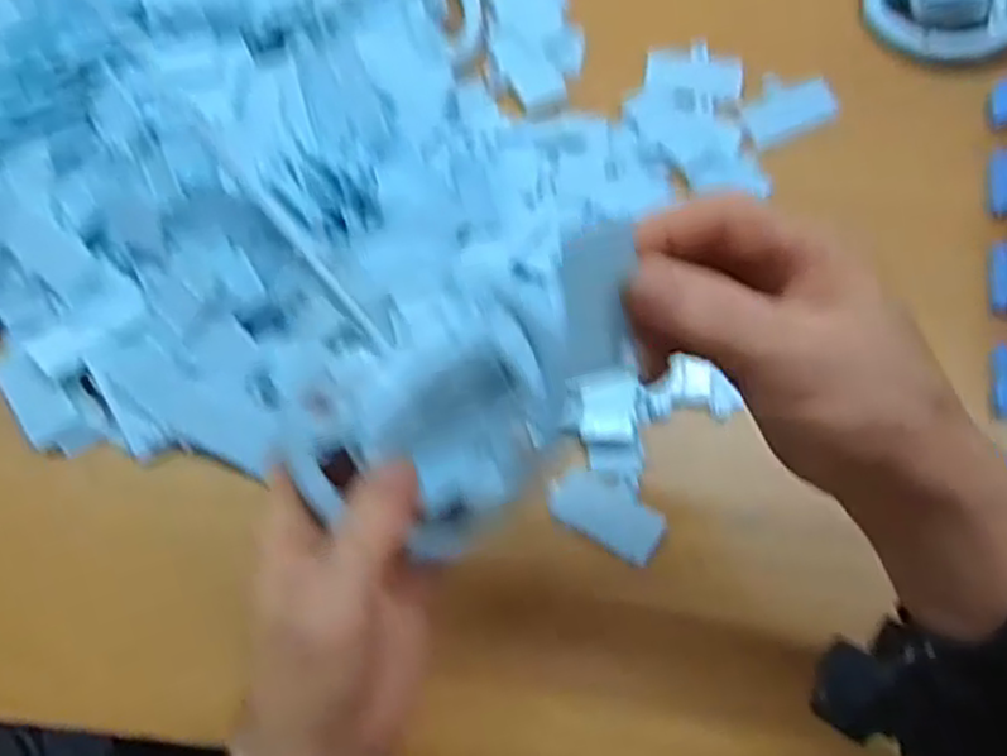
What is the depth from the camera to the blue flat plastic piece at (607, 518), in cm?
42.8
